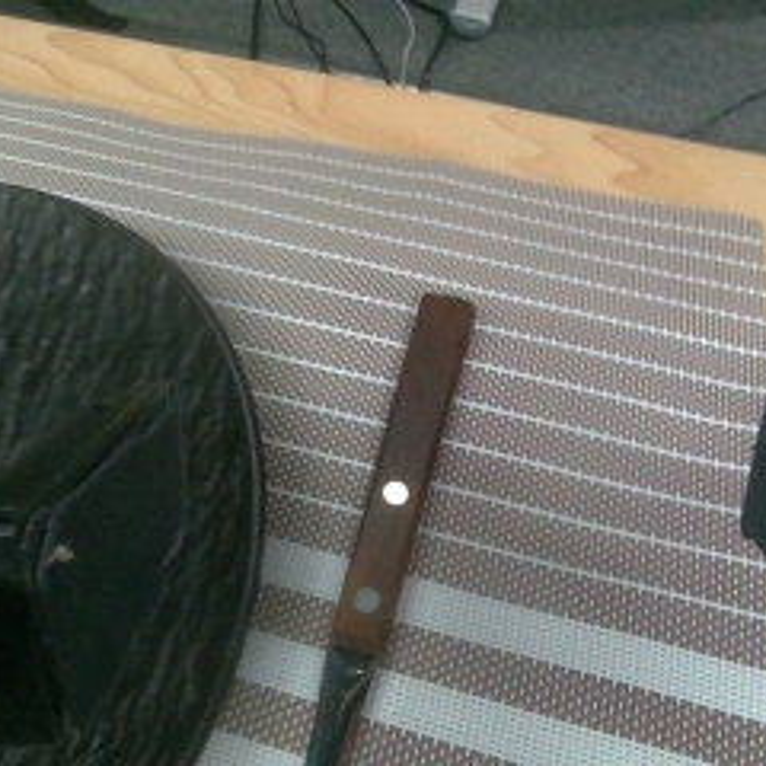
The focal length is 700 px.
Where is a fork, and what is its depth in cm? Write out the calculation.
Pixel: (390, 544)
Edges: (361, 526), (414, 540)
Apparent size = sqrt((414 - 361)**2 + (540 - 526)**2) = 55 px
Physical size ~ 1.3 cm
Distance from the camera = focal length * physical size / apparent size = 700 * 1.3 / 55 = 16.5 cm
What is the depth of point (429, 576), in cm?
17.3
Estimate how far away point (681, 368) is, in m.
0.200
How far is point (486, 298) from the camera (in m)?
0.213
